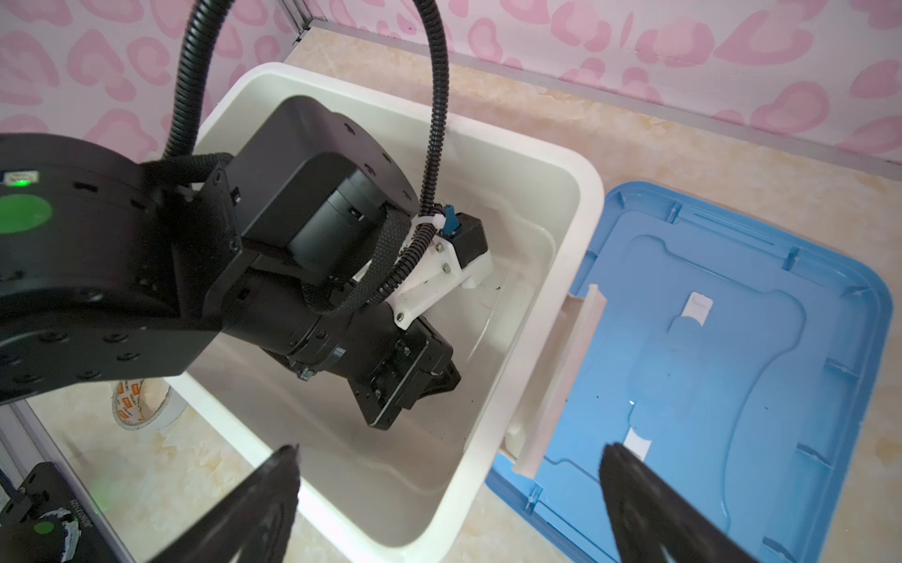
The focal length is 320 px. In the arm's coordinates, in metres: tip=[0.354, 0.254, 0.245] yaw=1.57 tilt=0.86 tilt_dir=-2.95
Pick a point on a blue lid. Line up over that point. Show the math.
Blue lid: at (707, 365)
Going straight down, the gripper lands at: (472, 443)
Error right in the picture ≈ 0.194 m
Error up in the picture ≈ 0.050 m
Picture right, in the arm's axes = (cos(yaw), sin(yaw)) = (cos(1.57), sin(1.57)) = (0.001, 1.000)
Picture up, in the arm's axes = (-sin(yaw), cos(yaw)) = (-1.000, 0.001)
Move = error right × picture right + error up × picture up = 0.194 × (0.001, 1.000) + 0.050 × (-1.000, 0.001) = (-0.050, 0.194) m
Goal = tip + move = (0.354, 0.254) + (-0.050, 0.194) = (0.304, 0.448) m
Length of the move = √((-0.050)² + 0.194²) = 0.200 m
Lined up to begin with (within 0.02 m)? 0.200 ≥ 0.02, so no
